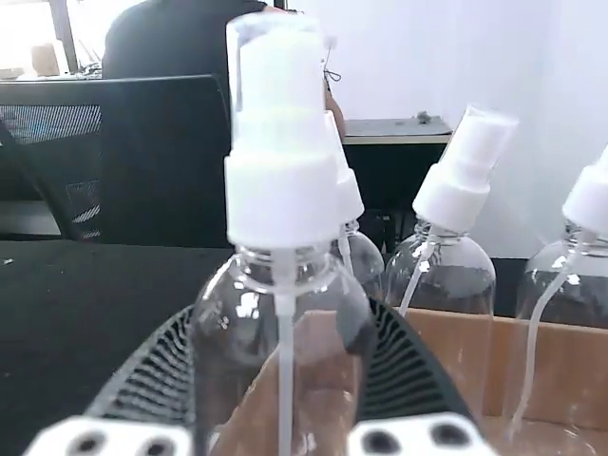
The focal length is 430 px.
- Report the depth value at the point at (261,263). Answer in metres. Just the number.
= 0.095
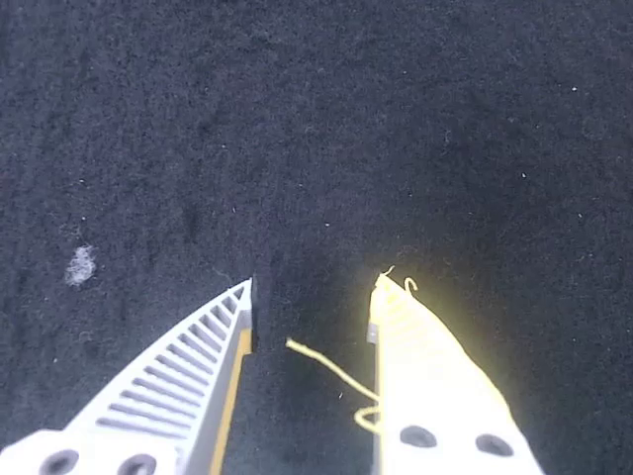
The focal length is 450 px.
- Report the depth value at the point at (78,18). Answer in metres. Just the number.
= 0.175
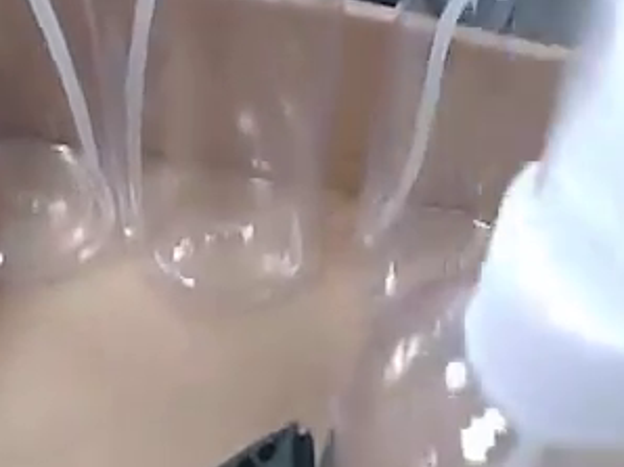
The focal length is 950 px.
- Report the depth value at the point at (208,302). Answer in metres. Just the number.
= 0.203
